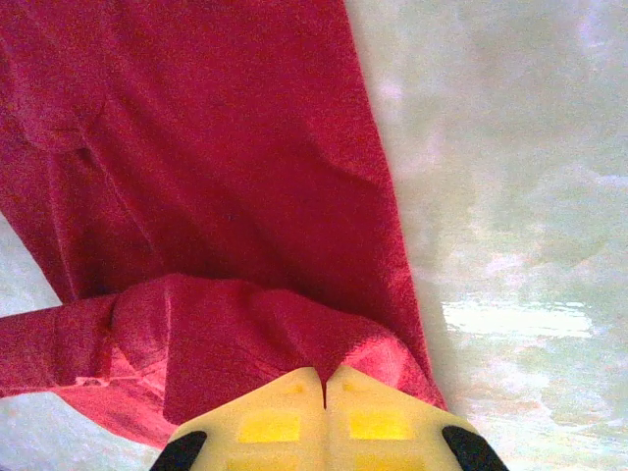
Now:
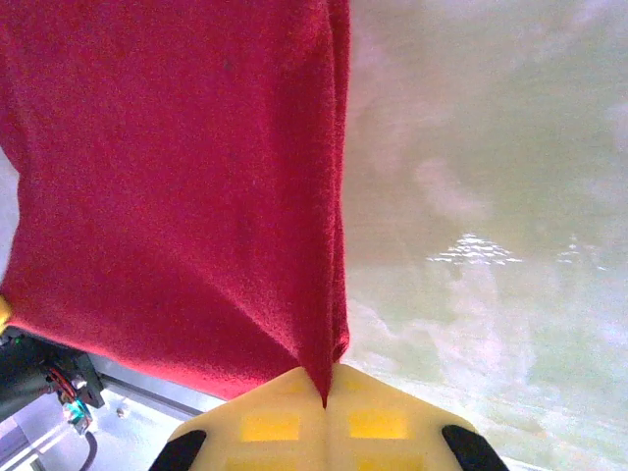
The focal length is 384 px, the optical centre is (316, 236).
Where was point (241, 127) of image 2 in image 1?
out of view
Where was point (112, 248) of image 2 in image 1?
out of view
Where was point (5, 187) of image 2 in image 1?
[114, 457]
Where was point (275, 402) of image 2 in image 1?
on the gripper
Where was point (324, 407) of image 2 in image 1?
on the gripper
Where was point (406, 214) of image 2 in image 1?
out of view
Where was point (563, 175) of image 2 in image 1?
out of view
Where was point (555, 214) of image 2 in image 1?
out of view
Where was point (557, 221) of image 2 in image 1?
out of view
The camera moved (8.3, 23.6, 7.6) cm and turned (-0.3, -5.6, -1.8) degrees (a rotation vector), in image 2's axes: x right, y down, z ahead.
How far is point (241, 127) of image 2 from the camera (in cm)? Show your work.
In image 1: out of view, so can't triangulate
Depth by eye ≈ 14.2 cm
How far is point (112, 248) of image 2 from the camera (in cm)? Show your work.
In image 1: out of view, so can't triangulate
Depth by eye ≈ 21.6 cm
